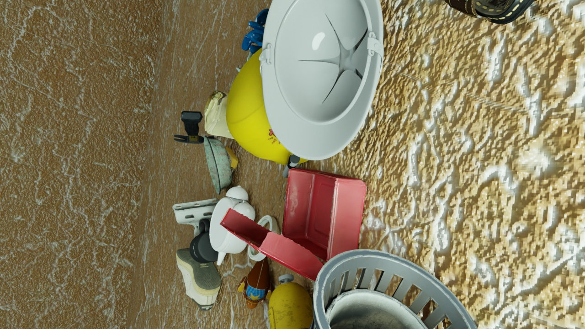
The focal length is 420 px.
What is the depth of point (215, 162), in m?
1.08
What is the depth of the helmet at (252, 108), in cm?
75.0
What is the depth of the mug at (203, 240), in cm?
110.0
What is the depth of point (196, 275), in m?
1.12
